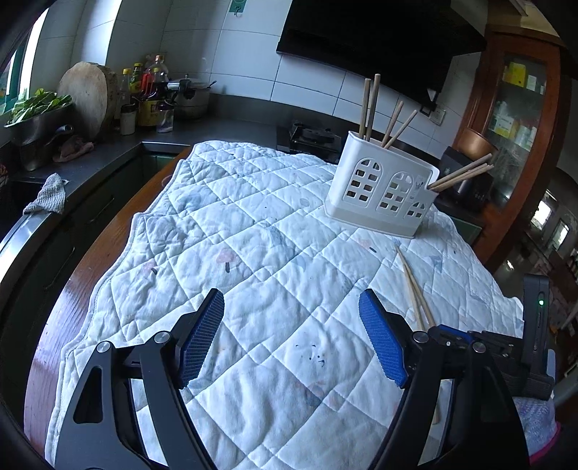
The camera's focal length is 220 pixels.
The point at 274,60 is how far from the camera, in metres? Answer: The camera is 0.833 m from the point at 274,60.
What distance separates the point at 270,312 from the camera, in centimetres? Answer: It's about 20.7 cm away.
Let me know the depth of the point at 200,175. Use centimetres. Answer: Around 38.2 cm.
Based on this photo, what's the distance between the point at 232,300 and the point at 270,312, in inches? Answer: My estimate is 1.5 in.
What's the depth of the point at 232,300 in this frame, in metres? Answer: I'd estimate 0.207 m.
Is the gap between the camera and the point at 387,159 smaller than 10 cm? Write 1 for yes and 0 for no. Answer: 0
